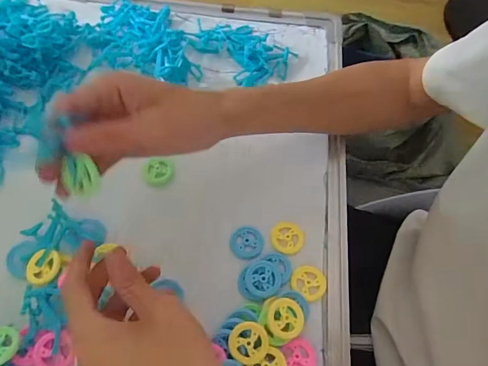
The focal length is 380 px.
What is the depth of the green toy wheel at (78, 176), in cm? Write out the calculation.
Edges: (80, 153), (80, 195)
Actual size: about 2.7 cm
Size in the image = 195 - 153 = 42 px
Depth = focal length * actual size / size in the image = 380 * 2.7 / 42 = 24.4 cm
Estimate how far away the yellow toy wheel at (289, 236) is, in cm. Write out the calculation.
Edges: (270, 238), (304, 238)
Actual size: about 3.1 cm
Size in the image = 304 - 270 = 34 px
Depth = focal length * actual size / size in the image = 380 * 3.1 / 34 = 34.6 cm
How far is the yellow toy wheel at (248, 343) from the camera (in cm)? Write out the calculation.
Edges: (248, 321), (248, 365)
Actual size: about 3.4 cm
Size in the image = 365 - 321 = 44 px
Depth = focal length * actual size / size in the image = 380 * 3.4 / 44 = 29.4 cm
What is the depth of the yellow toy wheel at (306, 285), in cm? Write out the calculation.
Edges: (309, 265), (309, 301)
Actual size: about 3.1 cm
Size in the image = 301 - 265 = 36 px
Depth = focal length * actual size / size in the image = 380 * 3.1 / 36 = 32.7 cm
